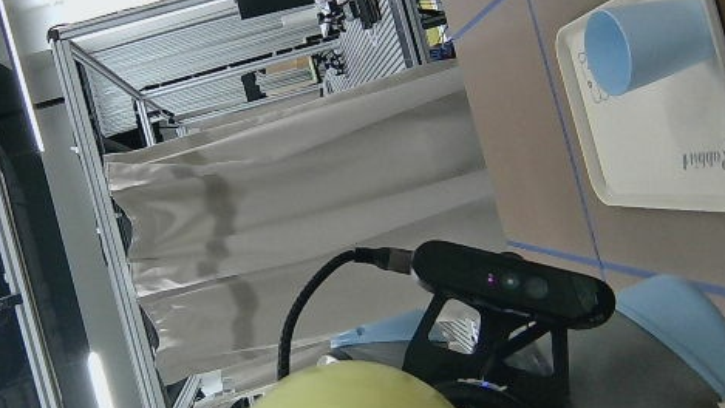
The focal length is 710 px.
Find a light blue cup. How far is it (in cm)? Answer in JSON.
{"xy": [642, 42], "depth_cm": 58.4}
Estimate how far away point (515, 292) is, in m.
0.32
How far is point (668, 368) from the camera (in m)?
0.35
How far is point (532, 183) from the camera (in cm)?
114.1
